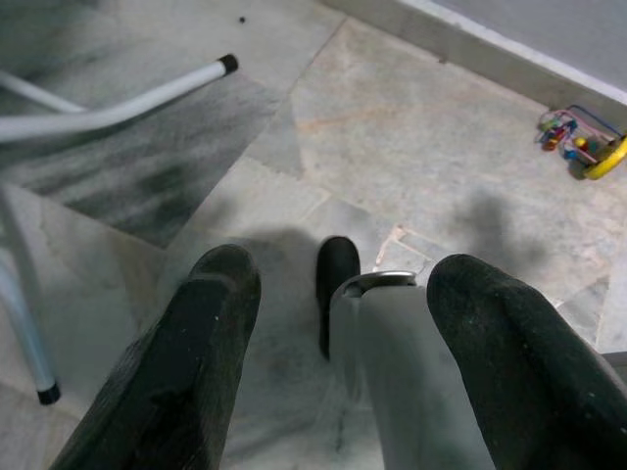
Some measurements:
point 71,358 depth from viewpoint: 63 cm.
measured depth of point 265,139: 66 cm.
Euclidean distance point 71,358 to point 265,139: 47 cm.
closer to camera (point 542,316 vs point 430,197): Point 542,316.
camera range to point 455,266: 9 cm.
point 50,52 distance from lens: 68 cm.
